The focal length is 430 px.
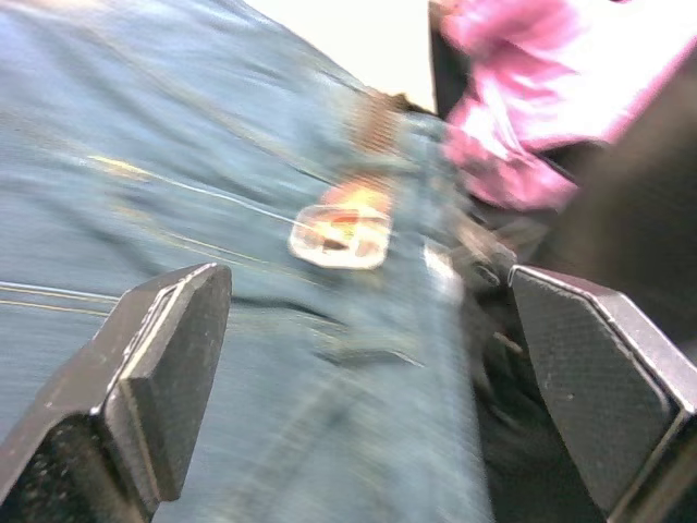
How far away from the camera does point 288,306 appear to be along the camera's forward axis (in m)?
0.233

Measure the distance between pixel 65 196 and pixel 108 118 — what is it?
2.51 inches

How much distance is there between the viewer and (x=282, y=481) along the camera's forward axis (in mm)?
184

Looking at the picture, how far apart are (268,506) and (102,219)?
155mm

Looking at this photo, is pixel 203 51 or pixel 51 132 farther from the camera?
pixel 203 51

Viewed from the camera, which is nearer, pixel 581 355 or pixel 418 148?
pixel 581 355

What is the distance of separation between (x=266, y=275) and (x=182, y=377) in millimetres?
163

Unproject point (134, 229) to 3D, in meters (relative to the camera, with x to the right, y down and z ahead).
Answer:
(-0.108, -0.016, 0.216)

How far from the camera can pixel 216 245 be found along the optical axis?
9.10 inches

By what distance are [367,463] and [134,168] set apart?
0.198 m

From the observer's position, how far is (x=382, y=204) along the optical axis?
320 mm

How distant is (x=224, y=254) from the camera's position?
23.0cm

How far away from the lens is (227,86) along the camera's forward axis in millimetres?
308

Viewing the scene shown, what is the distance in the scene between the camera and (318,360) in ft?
0.733

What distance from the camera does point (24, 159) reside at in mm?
213

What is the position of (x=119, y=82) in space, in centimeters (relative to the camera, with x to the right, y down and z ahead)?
(-14.4, -11.2, 26.7)

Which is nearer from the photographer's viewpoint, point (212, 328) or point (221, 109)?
point (212, 328)

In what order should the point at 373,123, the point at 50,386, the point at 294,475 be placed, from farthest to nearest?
the point at 373,123
the point at 294,475
the point at 50,386

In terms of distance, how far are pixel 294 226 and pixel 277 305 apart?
0.060 meters

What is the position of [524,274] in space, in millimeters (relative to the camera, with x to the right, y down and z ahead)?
(42, 3, 102)

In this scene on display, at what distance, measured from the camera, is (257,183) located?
0.891 feet

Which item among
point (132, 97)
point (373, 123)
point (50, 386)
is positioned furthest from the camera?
point (373, 123)

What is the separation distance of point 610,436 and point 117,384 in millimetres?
77
